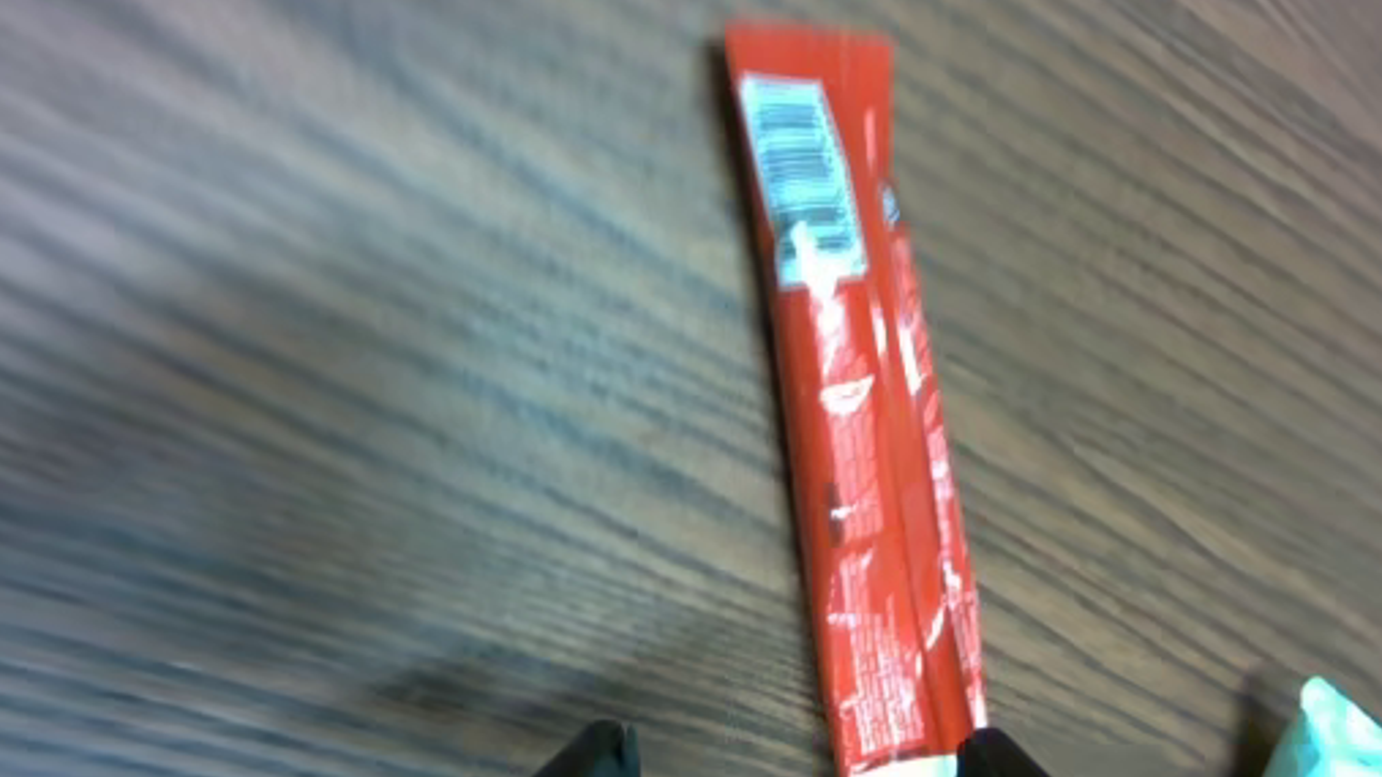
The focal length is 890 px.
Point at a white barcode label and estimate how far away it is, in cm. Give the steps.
Pixel: (797, 162)
Edge pixels: (782, 81), (823, 273)
Apparent size = sqrt((823 - 782)^2 + (273 - 81)^2) = 196 px
Actual size ≈ 3.1 cm
Depth = focal length * actual size / apparent size = 890 * 3.1 / 196 = 14.1 cm
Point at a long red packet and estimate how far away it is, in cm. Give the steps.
Pixel: (870, 453)
Edge pixels: (795, 481), (949, 457)
Apparent size = sqrt((949 - 795)^2 + (481 - 457)^2) = 156 px
Actual size ≈ 2.8 cm
Depth = focal length * actual size / apparent size = 890 * 2.8 / 156 = 16.0 cm
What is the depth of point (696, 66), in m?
0.144
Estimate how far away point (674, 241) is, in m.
0.142
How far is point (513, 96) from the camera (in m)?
0.130
